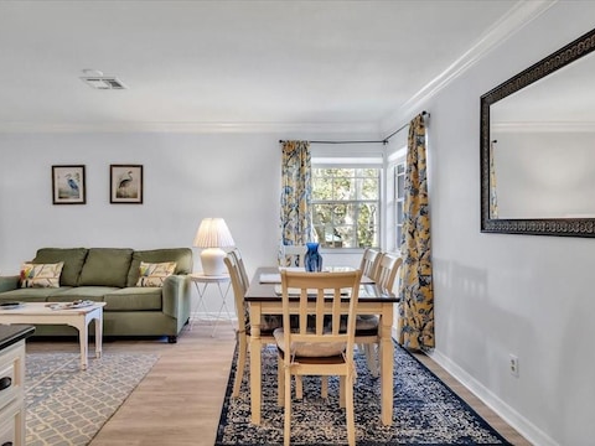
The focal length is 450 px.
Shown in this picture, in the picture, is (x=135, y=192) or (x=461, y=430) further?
(x=135, y=192)

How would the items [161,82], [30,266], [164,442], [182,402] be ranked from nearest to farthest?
[164,442] < [182,402] < [161,82] < [30,266]

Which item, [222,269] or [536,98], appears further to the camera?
[222,269]

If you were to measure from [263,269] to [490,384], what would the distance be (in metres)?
2.11

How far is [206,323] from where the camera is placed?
17.3ft

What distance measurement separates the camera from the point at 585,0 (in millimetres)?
2164

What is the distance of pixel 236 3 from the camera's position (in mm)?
2468

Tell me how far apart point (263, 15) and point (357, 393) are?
254 centimetres

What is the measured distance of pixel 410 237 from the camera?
421cm

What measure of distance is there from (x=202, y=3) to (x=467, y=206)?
2273mm

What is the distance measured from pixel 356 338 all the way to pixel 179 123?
368cm

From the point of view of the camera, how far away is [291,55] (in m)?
3.26

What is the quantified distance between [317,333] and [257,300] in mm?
410

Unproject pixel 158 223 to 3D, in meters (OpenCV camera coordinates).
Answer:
(-1.75, 0.01, 5.50)

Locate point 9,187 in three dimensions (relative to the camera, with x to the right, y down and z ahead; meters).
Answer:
(-3.60, -0.44, 5.36)

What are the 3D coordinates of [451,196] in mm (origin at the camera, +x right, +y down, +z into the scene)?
(1225, -212, 3636)

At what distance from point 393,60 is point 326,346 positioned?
2220 millimetres

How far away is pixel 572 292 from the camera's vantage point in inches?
87.8

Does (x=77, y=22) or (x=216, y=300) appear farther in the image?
(x=216, y=300)

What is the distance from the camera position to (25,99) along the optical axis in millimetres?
4322

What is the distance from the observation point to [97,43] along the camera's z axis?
9.83ft

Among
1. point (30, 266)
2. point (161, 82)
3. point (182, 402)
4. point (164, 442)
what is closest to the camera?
point (164, 442)

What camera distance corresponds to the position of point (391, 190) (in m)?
5.47
